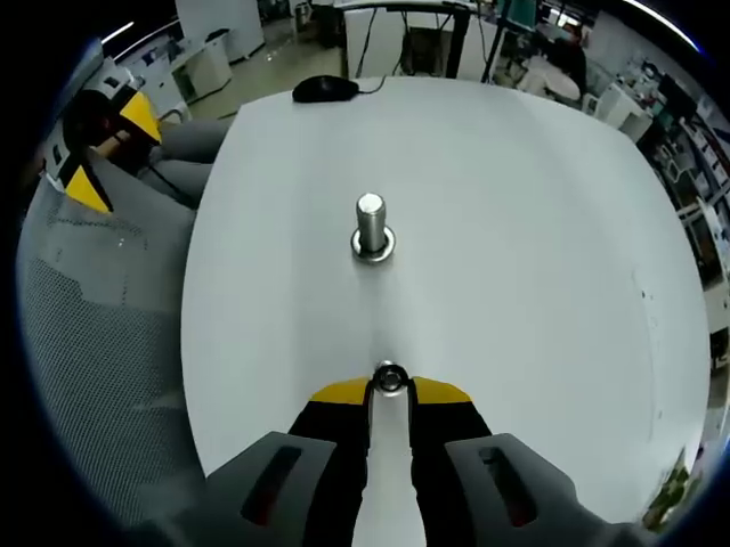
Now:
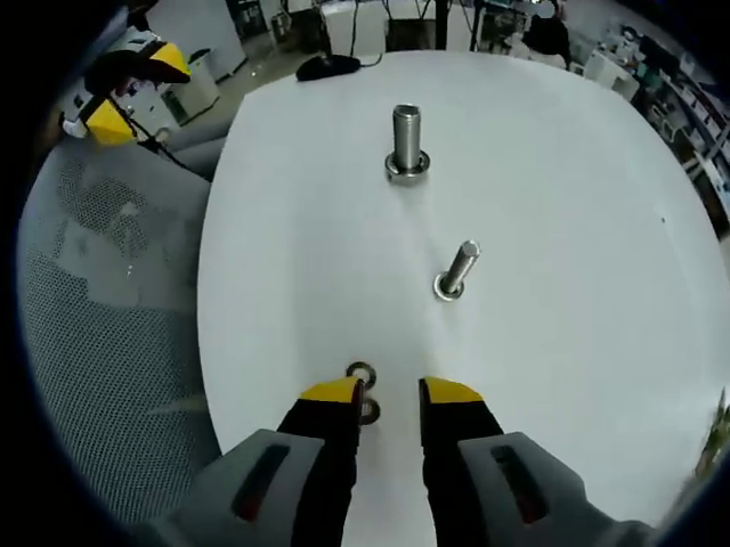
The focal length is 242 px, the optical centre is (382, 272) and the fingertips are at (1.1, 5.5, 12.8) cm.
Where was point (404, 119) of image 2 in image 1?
[367, 214]
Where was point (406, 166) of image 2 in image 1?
[370, 250]
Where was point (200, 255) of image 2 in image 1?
[185, 272]
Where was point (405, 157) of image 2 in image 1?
[369, 243]
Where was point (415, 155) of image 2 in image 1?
[379, 241]
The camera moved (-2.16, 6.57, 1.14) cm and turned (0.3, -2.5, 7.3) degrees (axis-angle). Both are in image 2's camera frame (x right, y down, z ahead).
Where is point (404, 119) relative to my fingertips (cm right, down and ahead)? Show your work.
In image 1: (367, 214)
Lens distortion: too large to triangulate
Estimated depth ~ 13.3 cm
Right of the camera ~ 1.4 cm
Down from the camera ~ -9.9 cm
From the fingertips = (right, down, depth) - fingertips = (1.4, -9.9, 13.3) - (1.1, 5.5, 12.8) = (0.3, -15.4, 0.5) cm
Between the fingers? no
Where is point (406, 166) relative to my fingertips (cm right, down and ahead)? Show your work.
In image 1: (370, 250)
Lens distortion: too large to triangulate
Estimated depth ~ 17.4 cm
Right of the camera ~ 1.8 cm
Down from the camera ~ -8.1 cm
From the fingertips = (right, down, depth) - fingertips = (1.8, -8.1, 17.4) - (1.1, 5.5, 12.8) = (0.7, -13.6, 4.6) cm
Between the fingers? no
